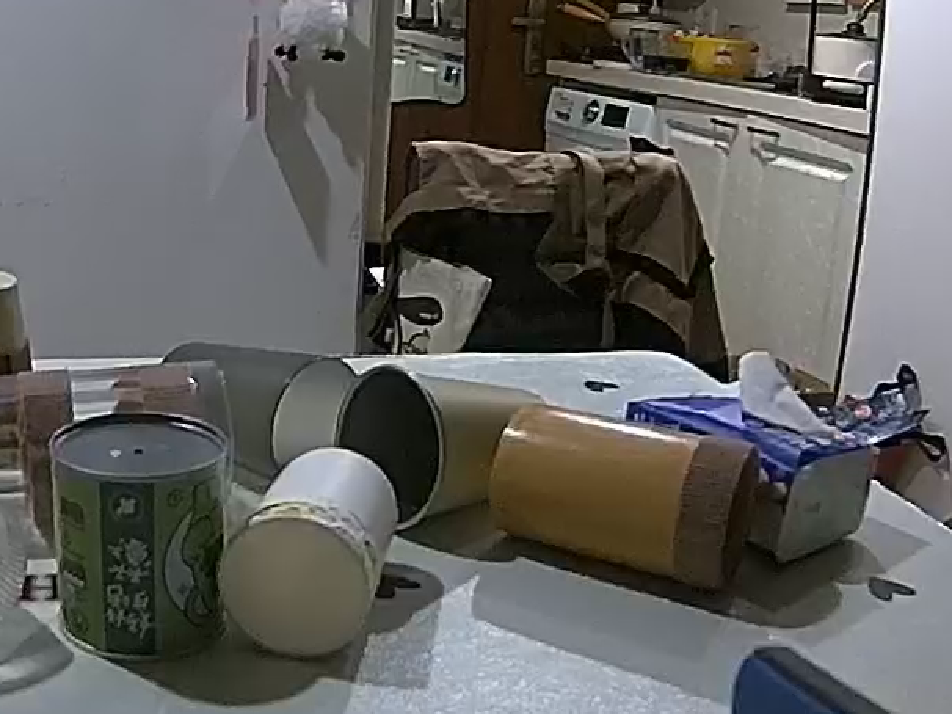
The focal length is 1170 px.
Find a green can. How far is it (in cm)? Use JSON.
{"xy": [135, 479], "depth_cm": 43.4}
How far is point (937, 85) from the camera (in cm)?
180.5
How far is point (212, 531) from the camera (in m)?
0.461
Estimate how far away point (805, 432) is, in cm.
57.0
